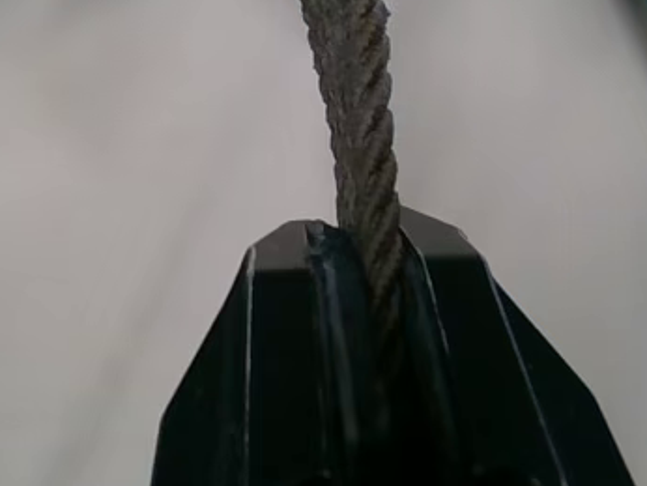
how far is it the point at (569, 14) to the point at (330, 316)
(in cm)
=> 16.6 cm
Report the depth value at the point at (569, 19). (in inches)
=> 7.9 in
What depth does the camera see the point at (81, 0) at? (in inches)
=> 11.2 in
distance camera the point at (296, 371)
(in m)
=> 0.063 m
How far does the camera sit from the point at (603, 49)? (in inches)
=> 7.6 in
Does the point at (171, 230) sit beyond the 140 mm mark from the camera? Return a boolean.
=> true
